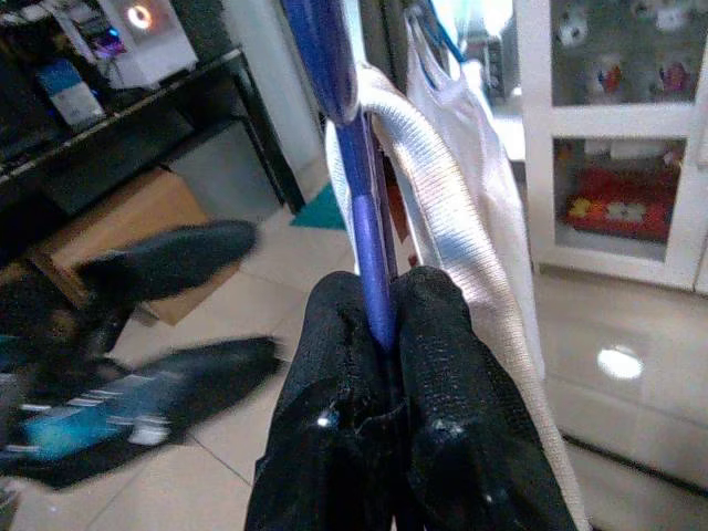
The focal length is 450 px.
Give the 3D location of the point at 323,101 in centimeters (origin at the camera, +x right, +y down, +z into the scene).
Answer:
(-0.5, -2.4, 6.6)

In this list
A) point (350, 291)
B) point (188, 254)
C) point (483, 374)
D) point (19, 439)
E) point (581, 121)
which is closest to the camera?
point (483, 374)

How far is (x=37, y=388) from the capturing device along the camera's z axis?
13.1 cm

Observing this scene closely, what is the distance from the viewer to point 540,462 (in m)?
0.057

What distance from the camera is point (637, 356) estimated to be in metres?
0.962

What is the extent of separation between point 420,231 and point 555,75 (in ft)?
3.108

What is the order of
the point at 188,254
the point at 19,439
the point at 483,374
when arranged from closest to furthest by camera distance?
the point at 483,374 < the point at 19,439 < the point at 188,254

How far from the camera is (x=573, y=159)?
102.3 cm

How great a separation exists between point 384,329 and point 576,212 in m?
1.284

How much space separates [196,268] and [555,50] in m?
0.927

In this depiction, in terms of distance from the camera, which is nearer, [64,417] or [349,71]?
[349,71]

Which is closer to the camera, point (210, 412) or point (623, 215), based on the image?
point (210, 412)

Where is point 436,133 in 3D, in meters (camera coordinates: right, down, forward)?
(0.019, -0.030, 0.107)

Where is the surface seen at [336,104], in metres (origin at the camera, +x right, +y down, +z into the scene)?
(-0.003, -0.023, 0.066)

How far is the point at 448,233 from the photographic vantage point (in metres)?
0.109

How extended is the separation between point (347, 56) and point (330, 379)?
0.045 m

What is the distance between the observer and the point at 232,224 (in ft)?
0.626

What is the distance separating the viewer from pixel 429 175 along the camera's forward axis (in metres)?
0.108

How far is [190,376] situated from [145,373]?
0.013 meters

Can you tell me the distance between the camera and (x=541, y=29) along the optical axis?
0.853m

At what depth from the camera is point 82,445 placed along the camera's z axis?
119mm

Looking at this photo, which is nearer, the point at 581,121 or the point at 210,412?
the point at 210,412

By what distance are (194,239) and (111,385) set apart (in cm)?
7.4
